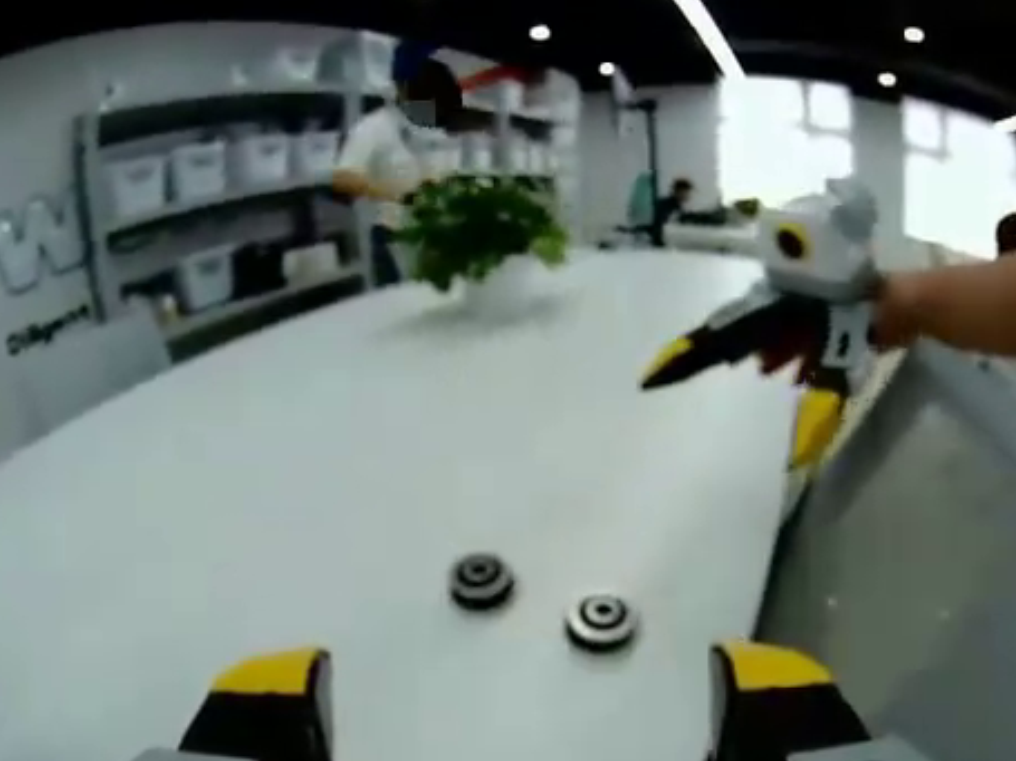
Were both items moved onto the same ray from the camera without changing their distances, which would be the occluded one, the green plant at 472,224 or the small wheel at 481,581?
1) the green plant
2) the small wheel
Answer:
1
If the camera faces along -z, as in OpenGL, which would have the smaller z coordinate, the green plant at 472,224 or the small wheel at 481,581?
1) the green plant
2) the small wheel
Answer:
1
